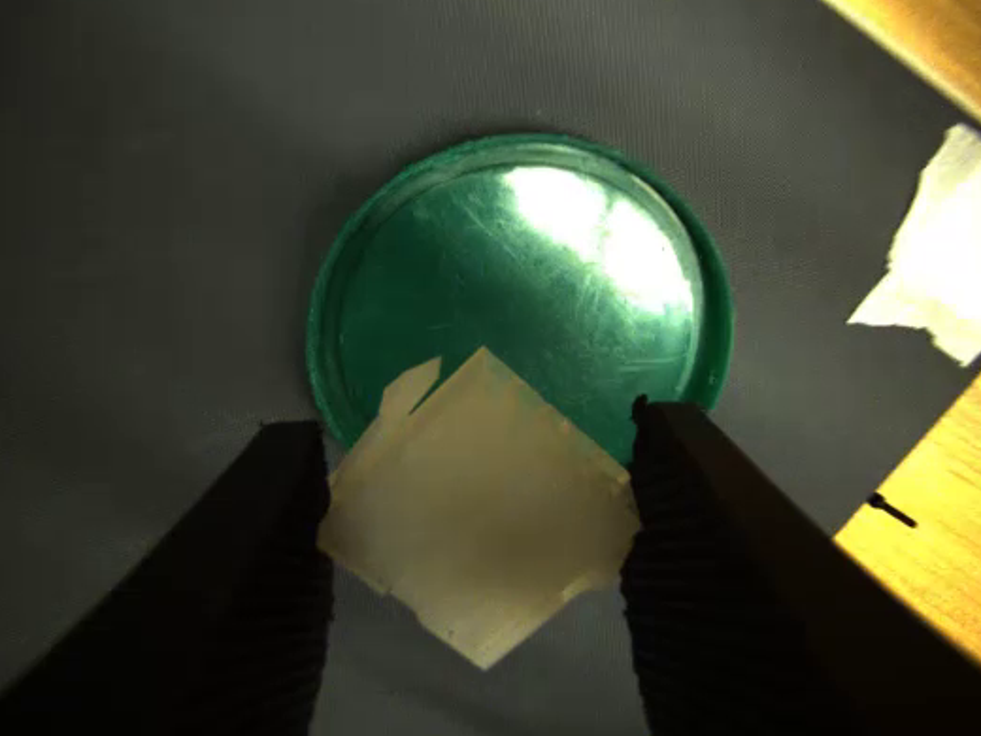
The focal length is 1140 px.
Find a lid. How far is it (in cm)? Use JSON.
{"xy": [538, 248], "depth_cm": 20.8}
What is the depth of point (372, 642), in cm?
22.8
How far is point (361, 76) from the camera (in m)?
0.201
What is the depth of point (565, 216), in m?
0.206
